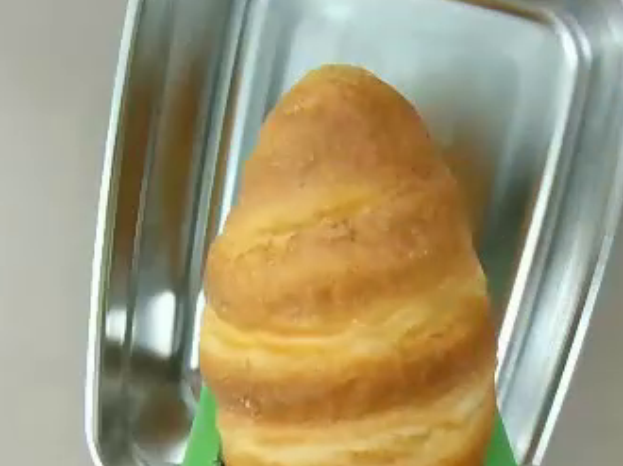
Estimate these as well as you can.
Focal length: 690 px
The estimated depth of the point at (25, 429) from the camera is 27.2 centimetres.
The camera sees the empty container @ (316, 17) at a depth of 19.4 centimetres.
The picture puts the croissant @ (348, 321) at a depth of 10.2 centimetres.
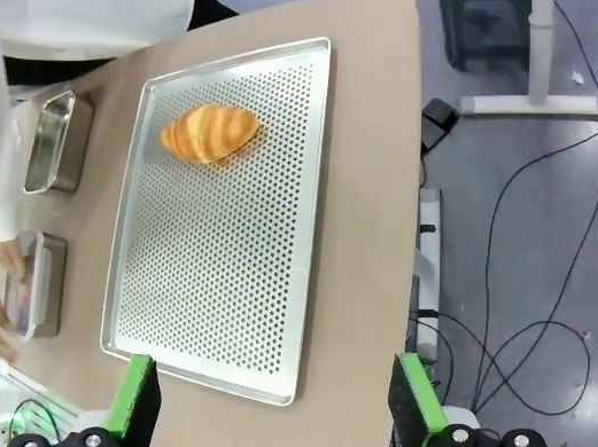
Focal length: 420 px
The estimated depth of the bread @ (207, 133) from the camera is 46.3 centimetres.
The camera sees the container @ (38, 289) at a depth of 55.3 centimetres.
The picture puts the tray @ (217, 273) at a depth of 46.8 centimetres.
